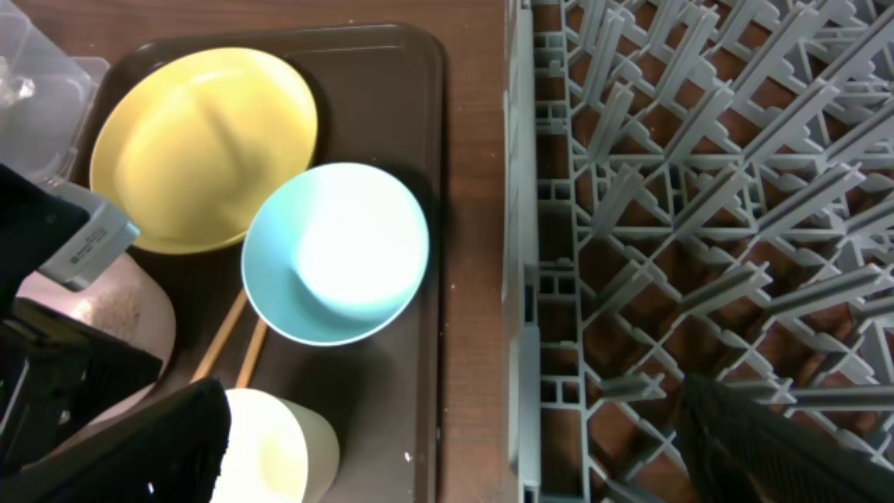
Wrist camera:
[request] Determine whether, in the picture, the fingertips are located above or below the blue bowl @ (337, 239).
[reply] below
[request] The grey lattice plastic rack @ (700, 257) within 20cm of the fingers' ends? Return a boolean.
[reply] false
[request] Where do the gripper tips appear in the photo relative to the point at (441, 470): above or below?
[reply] above
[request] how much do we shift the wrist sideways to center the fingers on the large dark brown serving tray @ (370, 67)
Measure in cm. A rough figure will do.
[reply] 6cm to the left
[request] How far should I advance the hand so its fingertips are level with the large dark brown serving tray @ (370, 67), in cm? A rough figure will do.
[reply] about 34cm
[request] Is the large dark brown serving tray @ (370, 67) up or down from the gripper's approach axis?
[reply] up
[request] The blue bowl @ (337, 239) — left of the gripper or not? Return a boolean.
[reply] true
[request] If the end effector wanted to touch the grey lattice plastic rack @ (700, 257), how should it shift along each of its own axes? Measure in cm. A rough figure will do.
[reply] 17cm to the right, 6cm down, 20cm forward
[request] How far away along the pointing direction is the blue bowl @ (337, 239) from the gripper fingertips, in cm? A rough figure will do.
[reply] about 23cm
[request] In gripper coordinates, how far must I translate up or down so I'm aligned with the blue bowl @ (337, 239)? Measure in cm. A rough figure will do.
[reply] 6cm down
